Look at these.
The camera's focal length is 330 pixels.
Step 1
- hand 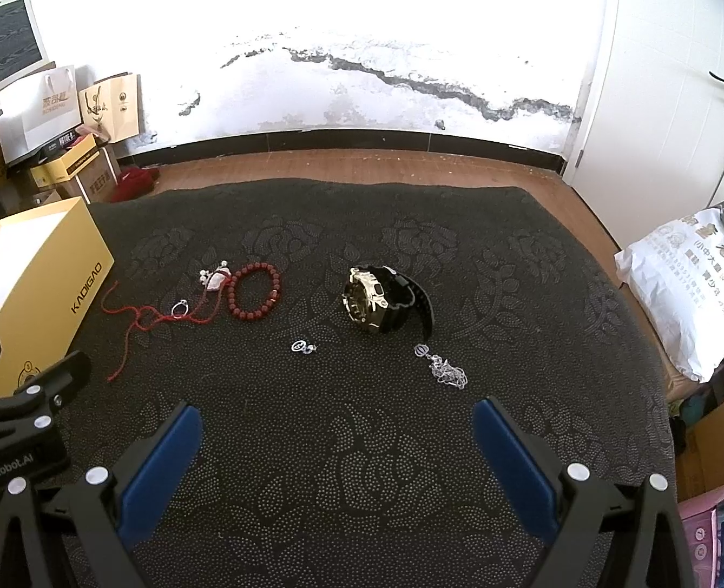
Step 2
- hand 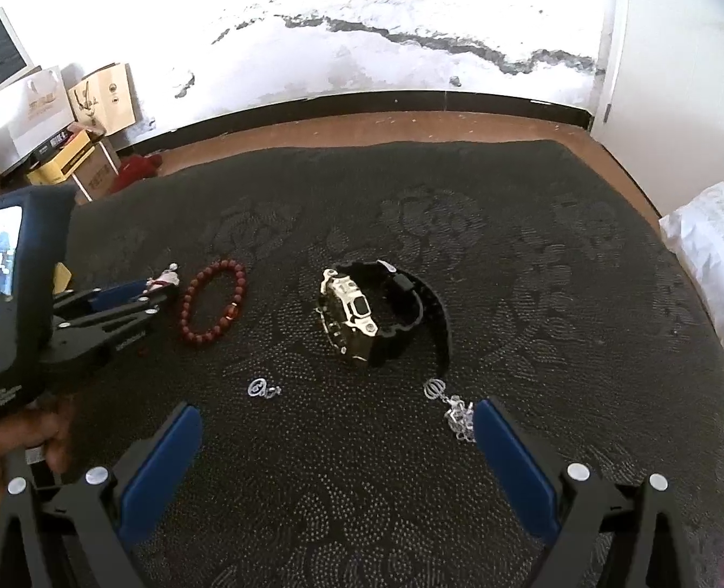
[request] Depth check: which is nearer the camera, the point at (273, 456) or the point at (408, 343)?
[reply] The closer one is the point at (273, 456).
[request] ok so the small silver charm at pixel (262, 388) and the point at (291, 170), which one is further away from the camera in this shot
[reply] Farther: the point at (291, 170)
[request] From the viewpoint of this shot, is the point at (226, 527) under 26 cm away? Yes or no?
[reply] Yes
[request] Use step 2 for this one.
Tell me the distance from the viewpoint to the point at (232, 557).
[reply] Depth: 12.8 cm.
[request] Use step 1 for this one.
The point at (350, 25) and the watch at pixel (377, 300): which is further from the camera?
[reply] The point at (350, 25), it's more distant.
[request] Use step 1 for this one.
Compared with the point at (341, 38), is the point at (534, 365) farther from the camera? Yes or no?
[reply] No
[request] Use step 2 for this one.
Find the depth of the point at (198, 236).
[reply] Roughly 27.8 cm.
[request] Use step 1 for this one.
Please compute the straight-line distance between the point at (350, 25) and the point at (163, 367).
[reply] It's about 146.4 cm.
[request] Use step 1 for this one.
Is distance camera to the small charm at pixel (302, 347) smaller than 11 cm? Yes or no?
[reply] No
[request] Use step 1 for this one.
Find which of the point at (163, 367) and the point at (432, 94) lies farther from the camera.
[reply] The point at (432, 94) is deeper.
